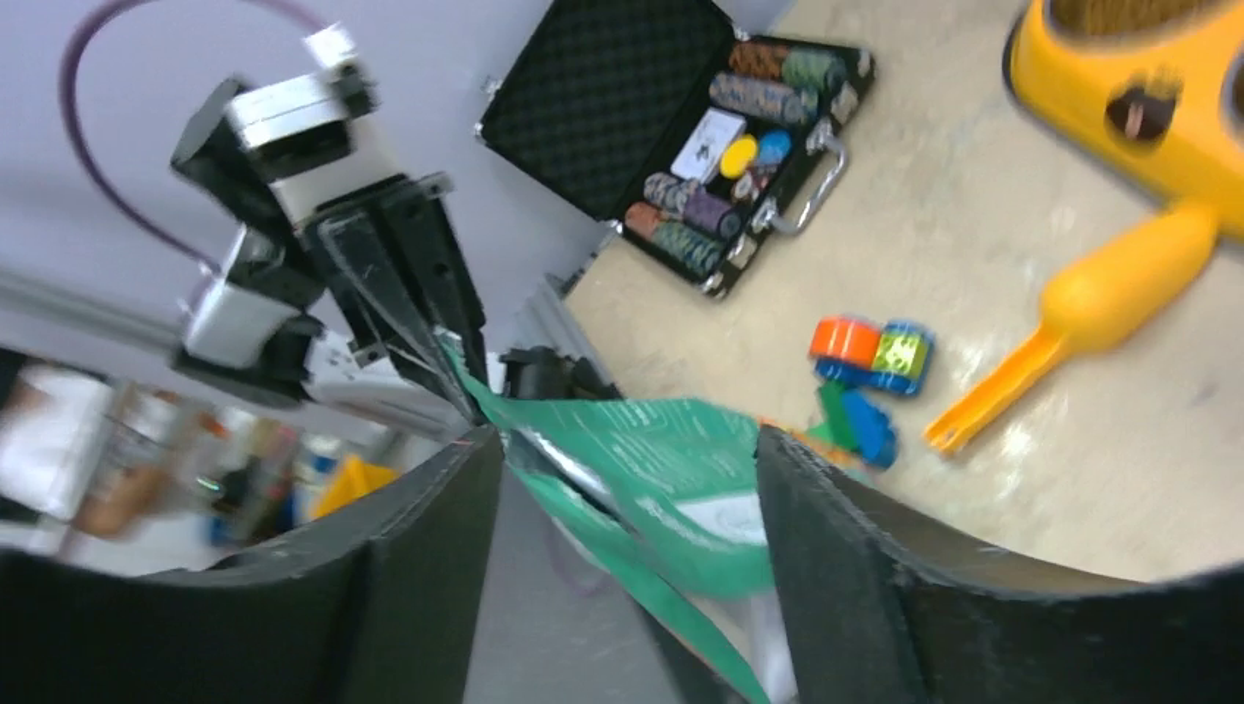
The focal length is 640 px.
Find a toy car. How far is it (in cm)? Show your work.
Location: (866, 355)
Endpoints: (813, 340), (928, 363)
Span in pixels = sqrt((928 - 813)^2 + (363 - 340)^2) = 117 px
Physical span: about 9.2 cm
Depth = focal length * physical span / span in pixels = 640 * 9.2 / 117 = 50.3 cm
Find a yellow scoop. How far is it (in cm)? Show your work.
Location: (1117, 286)
Endpoints: (1045, 288), (1087, 351)
Span in pixels = sqrt((1087 - 1045)^2 + (351 - 288)^2) = 76 px
Physical span: about 5.1 cm
Depth = focal length * physical span / span in pixels = 640 * 5.1 / 76 = 42.9 cm
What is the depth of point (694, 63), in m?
0.802
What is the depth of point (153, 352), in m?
0.812
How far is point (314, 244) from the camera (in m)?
0.308
